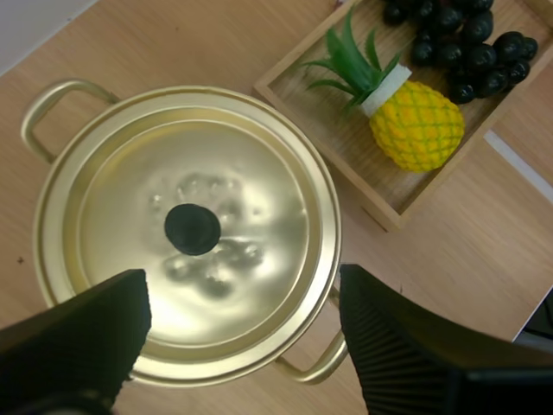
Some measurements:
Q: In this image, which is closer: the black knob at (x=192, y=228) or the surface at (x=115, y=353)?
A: the surface at (x=115, y=353)
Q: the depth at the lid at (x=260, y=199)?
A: 19.9 cm
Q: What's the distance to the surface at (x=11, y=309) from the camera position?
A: 24.1 cm
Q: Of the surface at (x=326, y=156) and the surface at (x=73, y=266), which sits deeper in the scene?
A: the surface at (x=326, y=156)
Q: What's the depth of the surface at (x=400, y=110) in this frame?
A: 23.2 cm
